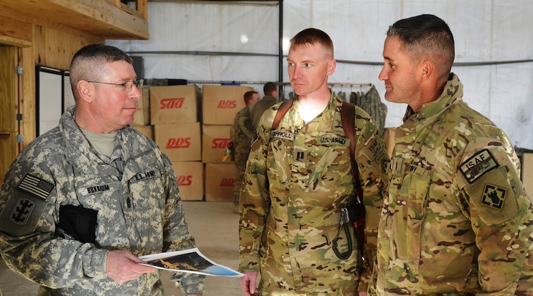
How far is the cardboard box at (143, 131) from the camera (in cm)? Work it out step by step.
Opposite edges: (133, 125), (153, 139)
Real size ≈ 40.8 cm
Apparent size = √((153 − 133)² + (139 − 125)²) = 24 px
Focal length ≈ 510 px
Distance = focal length × real size / apparent size = 510 × 40.8 / 24 = 867.0 cm
